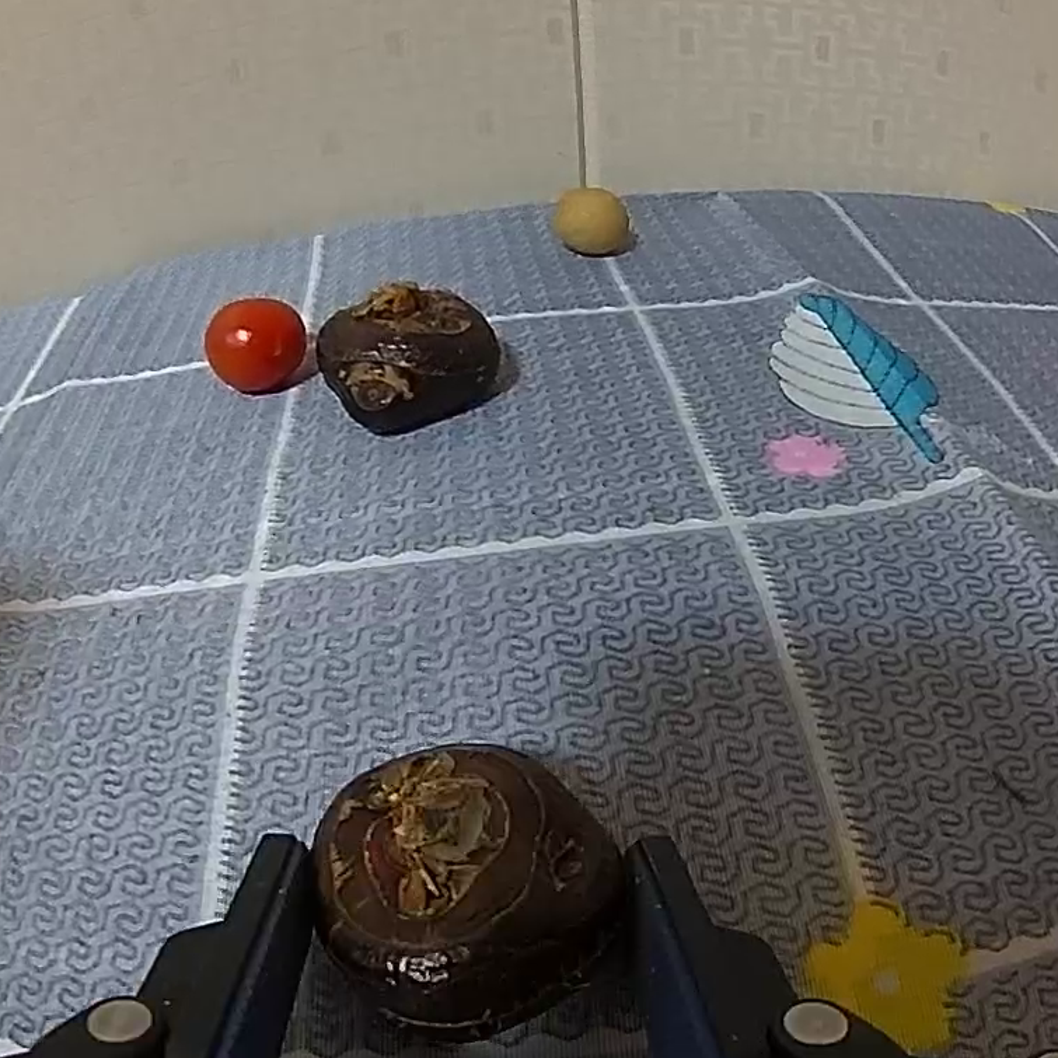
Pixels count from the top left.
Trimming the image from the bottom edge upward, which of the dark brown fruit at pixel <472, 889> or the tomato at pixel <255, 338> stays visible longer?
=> the tomato
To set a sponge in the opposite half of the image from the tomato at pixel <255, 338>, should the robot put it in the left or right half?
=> right
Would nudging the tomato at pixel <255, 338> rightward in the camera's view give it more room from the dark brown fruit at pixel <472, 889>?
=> no
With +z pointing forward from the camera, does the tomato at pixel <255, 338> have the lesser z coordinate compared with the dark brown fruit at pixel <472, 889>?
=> no
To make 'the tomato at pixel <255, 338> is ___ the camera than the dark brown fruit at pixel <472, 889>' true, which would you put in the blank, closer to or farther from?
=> farther from
